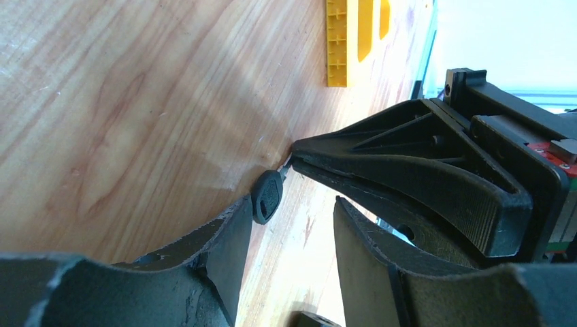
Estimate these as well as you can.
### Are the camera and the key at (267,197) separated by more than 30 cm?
no

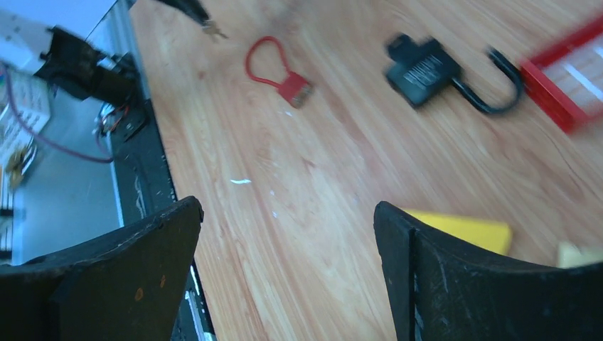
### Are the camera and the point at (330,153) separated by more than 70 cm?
no

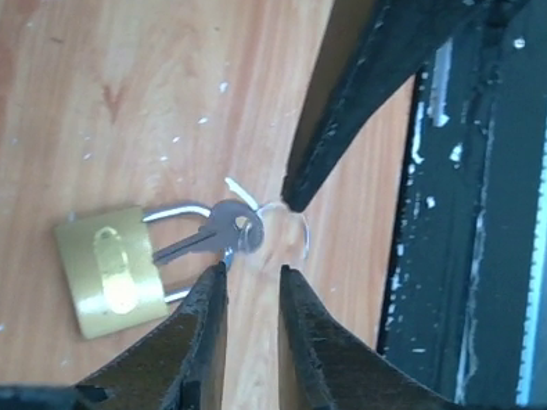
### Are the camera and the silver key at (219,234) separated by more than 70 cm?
no

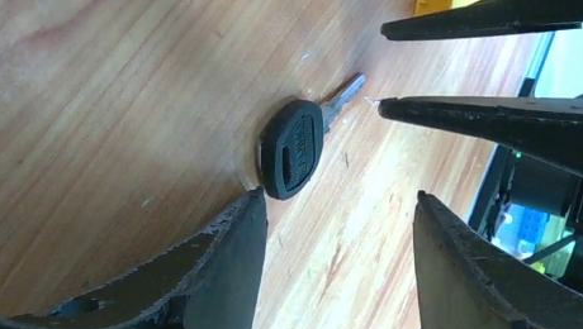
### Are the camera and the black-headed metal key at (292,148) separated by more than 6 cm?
yes

